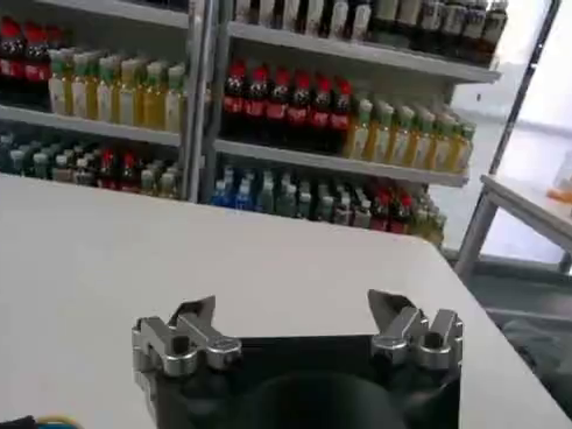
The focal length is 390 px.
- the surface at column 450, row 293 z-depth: 49.7 cm
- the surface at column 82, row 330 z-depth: 32.5 cm
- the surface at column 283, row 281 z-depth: 45.3 cm
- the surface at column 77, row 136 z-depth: 149.2 cm
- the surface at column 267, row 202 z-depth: 135.7 cm
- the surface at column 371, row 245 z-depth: 59.1 cm
